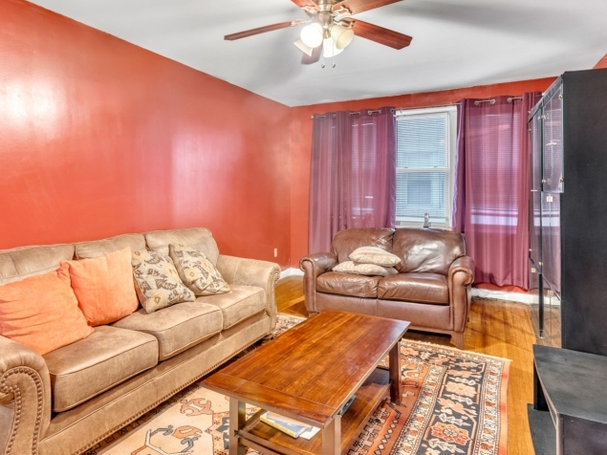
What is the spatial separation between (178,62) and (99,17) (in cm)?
93

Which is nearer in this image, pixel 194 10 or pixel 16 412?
pixel 16 412

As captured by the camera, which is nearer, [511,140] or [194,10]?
[194,10]

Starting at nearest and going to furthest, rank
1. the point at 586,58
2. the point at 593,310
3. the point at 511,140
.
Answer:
1. the point at 593,310
2. the point at 586,58
3. the point at 511,140

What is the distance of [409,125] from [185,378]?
391 cm

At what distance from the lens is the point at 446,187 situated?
472 cm

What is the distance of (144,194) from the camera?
10.8 feet

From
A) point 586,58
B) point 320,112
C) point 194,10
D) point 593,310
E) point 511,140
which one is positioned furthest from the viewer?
point 320,112

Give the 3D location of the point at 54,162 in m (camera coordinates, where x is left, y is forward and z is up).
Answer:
(1.71, 2.60, 0.45)

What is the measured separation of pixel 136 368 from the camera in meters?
1.94

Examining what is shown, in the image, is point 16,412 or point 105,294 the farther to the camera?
point 105,294

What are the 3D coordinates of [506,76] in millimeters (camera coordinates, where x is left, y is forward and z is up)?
(-2089, 4102, 1554)

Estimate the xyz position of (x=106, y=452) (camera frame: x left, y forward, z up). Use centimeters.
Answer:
(96, 183, -110)

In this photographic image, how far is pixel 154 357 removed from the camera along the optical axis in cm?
205

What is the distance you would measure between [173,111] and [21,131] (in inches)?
53.9

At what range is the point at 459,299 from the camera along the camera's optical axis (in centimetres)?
311

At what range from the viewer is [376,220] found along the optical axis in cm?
492

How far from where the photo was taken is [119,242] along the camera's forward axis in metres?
2.74

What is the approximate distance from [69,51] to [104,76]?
0.29 meters

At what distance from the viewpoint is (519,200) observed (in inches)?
167

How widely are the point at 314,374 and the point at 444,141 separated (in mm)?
3806

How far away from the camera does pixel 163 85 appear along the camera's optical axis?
3.43 m

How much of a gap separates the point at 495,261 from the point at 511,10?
268cm
